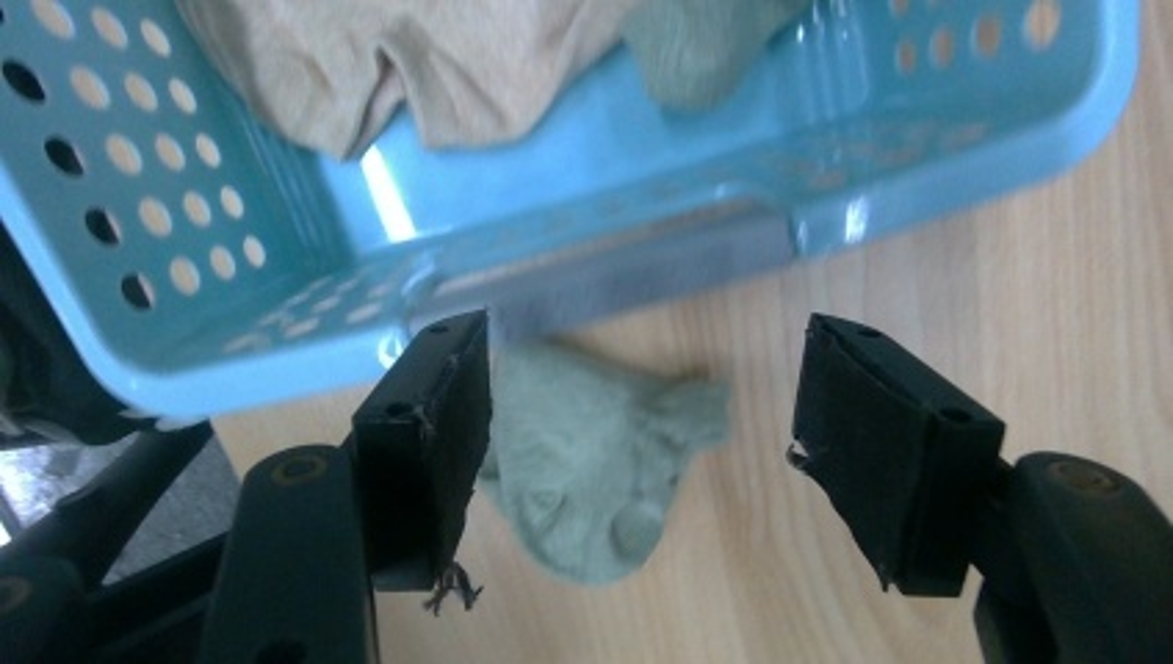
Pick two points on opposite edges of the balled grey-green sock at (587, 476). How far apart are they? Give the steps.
Actual span ≈ 7.7 cm
Endpoints: (563, 577), (616, 360)
Span in the image = sqrt((616 - 563)^2 + (577 - 360)^2) = 223 px
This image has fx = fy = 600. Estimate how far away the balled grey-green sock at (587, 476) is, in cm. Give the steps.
Distance from the camera = focal length * actual span / span in the image = 600 * 7.7 / 223 = 20.7 cm
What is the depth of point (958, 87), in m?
0.15
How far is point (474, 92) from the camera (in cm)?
17.7
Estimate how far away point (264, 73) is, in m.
0.17
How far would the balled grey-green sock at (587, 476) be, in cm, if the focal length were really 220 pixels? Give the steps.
Distance from the camera = focal length * actual span / span in the image = 220 * 7.7 / 223 = 7.6 cm
